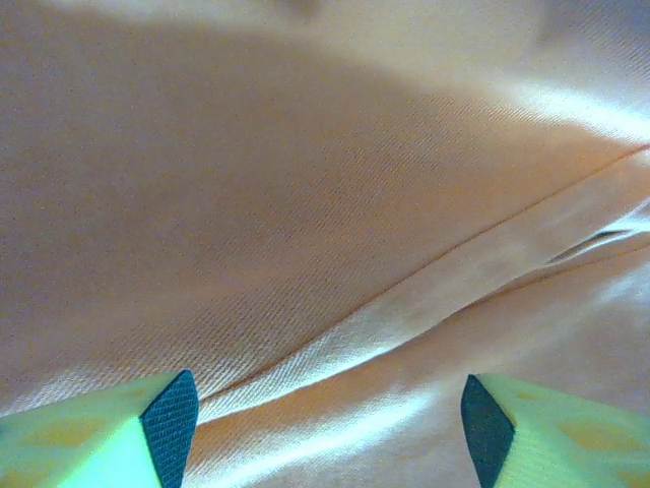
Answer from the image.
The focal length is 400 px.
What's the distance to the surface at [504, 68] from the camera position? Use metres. About 0.168 m.
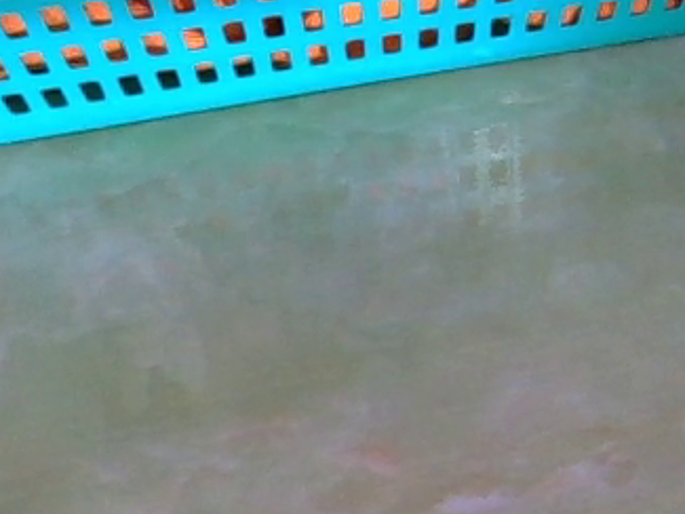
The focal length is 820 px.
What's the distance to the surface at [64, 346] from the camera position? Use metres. About 0.202 m.
